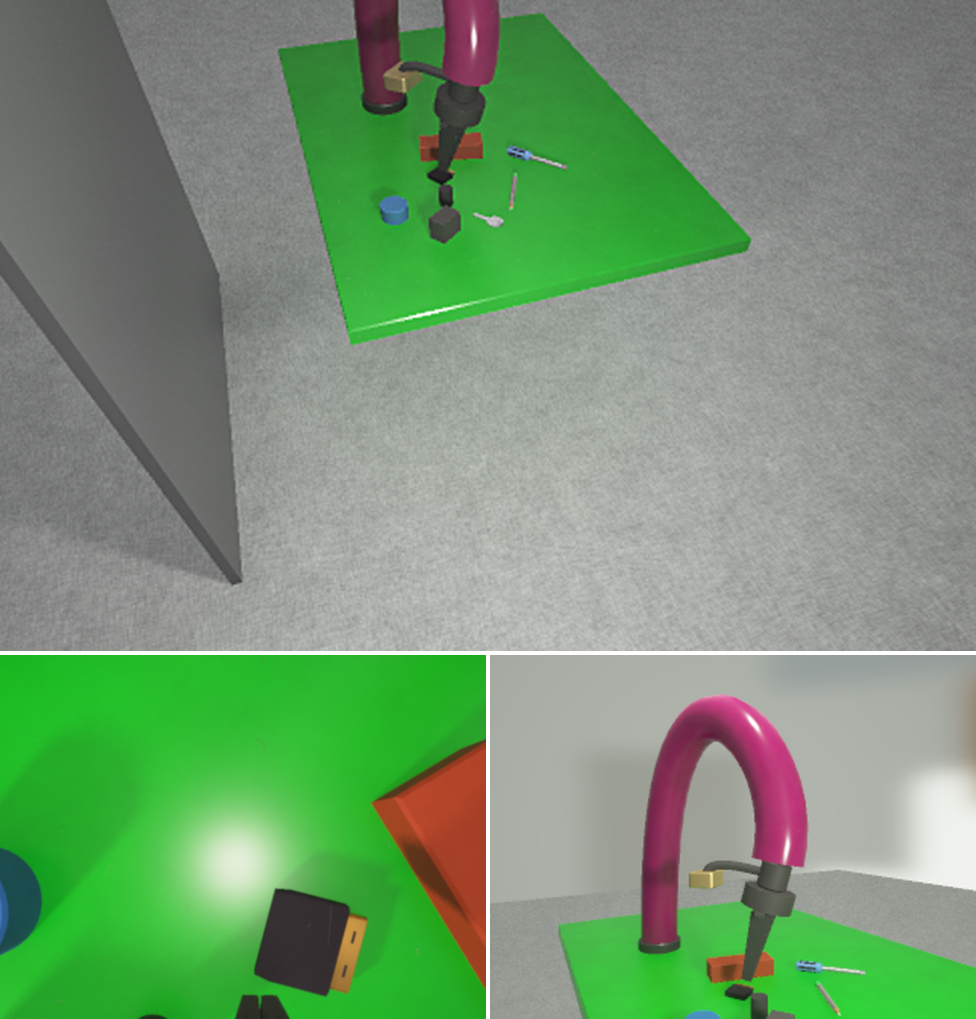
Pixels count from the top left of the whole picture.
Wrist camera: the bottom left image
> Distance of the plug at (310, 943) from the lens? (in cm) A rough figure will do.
16 cm
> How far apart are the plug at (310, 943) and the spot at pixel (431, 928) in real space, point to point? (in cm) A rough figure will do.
5 cm
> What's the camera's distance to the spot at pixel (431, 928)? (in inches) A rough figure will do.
7 in
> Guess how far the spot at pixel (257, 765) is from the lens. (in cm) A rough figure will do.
17 cm
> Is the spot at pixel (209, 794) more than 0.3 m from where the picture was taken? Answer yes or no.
no
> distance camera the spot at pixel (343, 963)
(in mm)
161 mm
